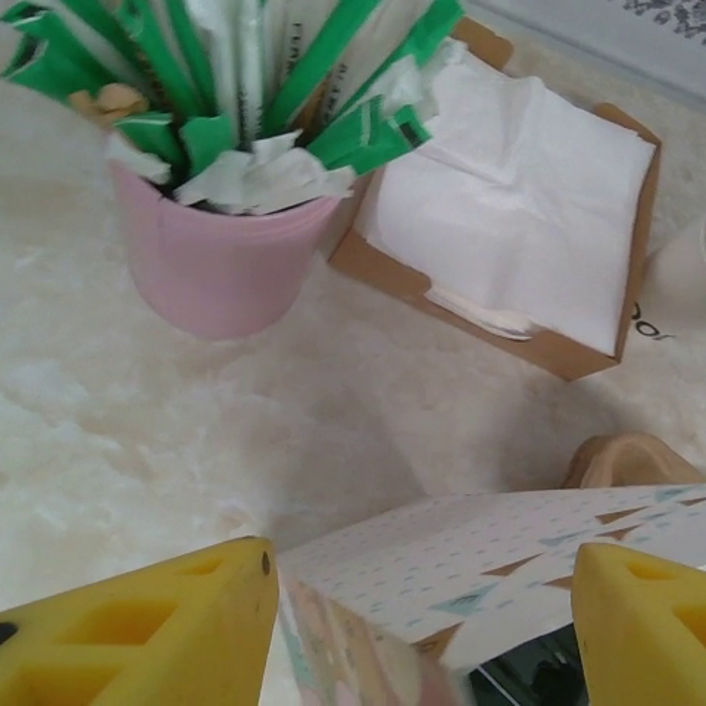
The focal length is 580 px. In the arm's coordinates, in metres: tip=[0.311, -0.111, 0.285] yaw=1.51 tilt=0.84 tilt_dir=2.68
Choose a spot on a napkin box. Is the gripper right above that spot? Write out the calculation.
Napkin box: at (512, 206)
Going straight down, the gripper lands at: (236, 546)
Error right in the picture ≈ 0.159 m
Error up in the picture ≈ 0.230 m
Picture right, in the arm's axes = (cos(yaw), sin(yaw)) = (cos(1.51), sin(1.51)) = (0.061, 0.998)
Picture up, in the arm's axes = (-sin(yaw), cos(yaw)) = (-0.998, 0.061)
Move = error right × picture right + error up × picture up = 0.159 × (0.061, 0.998) + 0.230 × (-0.998, 0.061) = (-0.220, 0.173) m
Target = tip + move = (0.311, -0.111) + (-0.220, 0.173) = (0.091, 0.062) m
Distance to move = √((-0.220)² + 0.173²) = 0.280 m
Lined up (within 0.02 m)? 0.280 ≥ 0.02, so no
